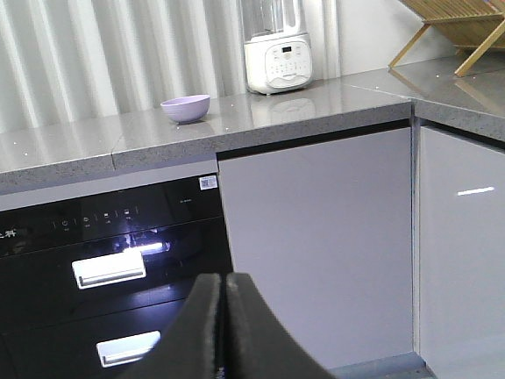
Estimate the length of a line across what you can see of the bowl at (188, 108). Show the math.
Actual span ≈ 11.4 cm
Opposite edges: (165, 112), (208, 106)
Span in the image = √((208 − 165)² + (112 − 106)²) = 43 px
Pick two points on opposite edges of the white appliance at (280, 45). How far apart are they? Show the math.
Actual span ≈ 21.0 cm
Opposite edges: (244, 48), (309, 43)
Span in the image = √((309 − 244)² + (48 − 43)²) = 65 px
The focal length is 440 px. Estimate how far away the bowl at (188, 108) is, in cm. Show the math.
Distance from the camera = focal length × actual span / span in the image = 440 × 11.4 / 43 = 116.7 cm
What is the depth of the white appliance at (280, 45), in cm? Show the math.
Distance from the camera = focal length × actual span / span in the image = 440 × 21.0 / 65 = 142.2 cm
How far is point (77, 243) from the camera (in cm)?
104.4
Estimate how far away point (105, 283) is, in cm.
109.0
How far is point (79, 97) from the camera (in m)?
1.570
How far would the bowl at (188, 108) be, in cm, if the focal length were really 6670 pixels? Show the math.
Distance from the camera = focal length × actual span / span in the image = 6670 × 11.4 / 43 = 1768.3 cm
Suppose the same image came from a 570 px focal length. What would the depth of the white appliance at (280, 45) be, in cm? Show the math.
Distance from the camera = focal length × actual span / span in the image = 570 × 21.0 / 65 = 184.2 cm
